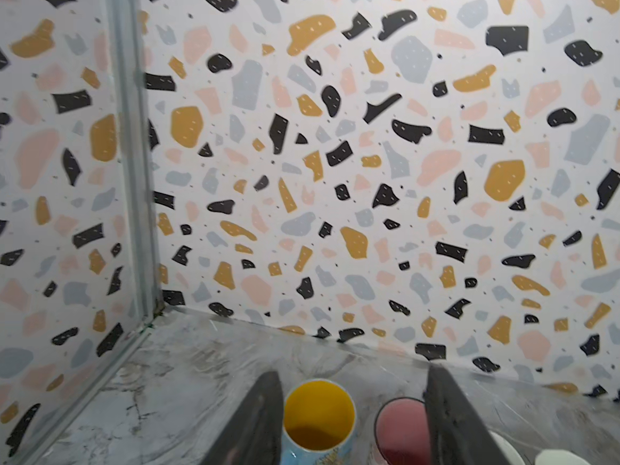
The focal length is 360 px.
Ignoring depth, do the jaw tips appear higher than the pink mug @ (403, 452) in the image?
Yes.
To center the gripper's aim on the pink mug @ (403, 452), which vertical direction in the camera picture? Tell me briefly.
Down in the wrist-cam view.
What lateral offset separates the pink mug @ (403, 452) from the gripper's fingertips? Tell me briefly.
Looks like 6.0 cm to the right.
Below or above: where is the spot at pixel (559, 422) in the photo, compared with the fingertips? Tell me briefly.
In the photo, the spot at pixel (559, 422) is below the fingertips.
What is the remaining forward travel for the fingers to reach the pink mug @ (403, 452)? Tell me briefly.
Roughly 18.9 cm.
